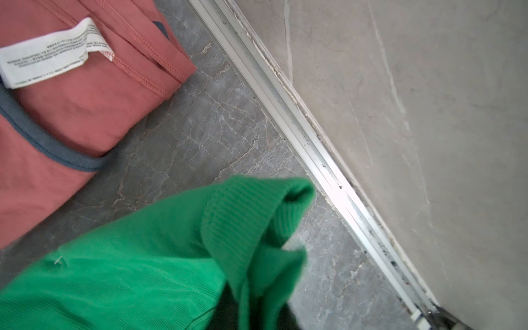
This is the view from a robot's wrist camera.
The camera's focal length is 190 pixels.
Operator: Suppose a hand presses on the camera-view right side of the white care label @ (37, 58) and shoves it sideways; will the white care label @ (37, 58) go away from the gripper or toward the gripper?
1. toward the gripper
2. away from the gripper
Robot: 2.
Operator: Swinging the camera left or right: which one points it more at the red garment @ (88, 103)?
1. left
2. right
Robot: 1.
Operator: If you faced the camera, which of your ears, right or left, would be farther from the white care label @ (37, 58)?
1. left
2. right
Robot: 1.
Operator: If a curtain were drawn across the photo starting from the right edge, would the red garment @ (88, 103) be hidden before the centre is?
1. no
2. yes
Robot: 1.
